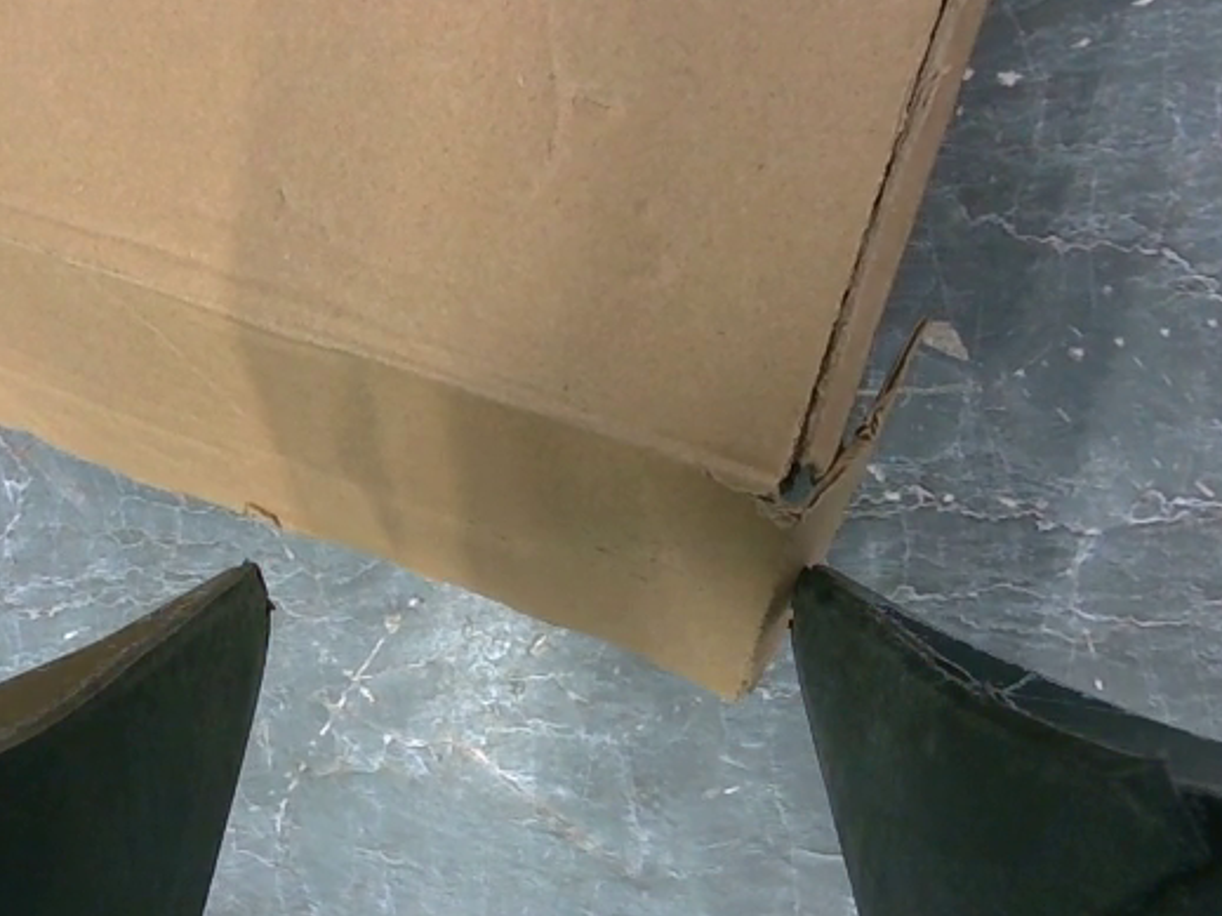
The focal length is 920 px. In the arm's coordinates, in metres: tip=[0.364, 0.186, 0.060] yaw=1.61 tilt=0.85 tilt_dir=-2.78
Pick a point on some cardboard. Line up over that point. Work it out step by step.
Cardboard: pixel (460, 248)
Where the gripper would land: (605, 545)
Offset right in the image ≈ -0.004 m
Offset up in the image ≈ 0.052 m
Image right, in the arm's axes = (cos(yaw), sin(yaw)) = (cos(1.61), sin(1.61)) = (-0.039, 0.999)
Image up, in the arm's axes = (-sin(yaw), cos(yaw)) = (-0.999, -0.039)
Move = offset right × image right + offset up × image up = -0.004 × (-0.039, 0.999) + 0.052 × (-0.999, -0.039) = (-0.052, -0.006) m
Target = tip + move = (0.364, 0.186) + (-0.052, -0.006) = (0.312, 0.180) m
Distance to move = √((-0.052)² + (-0.006)²) = 0.052 m
Already lined up (within 0.02 m)? 0.052 ≥ 0.02, so no
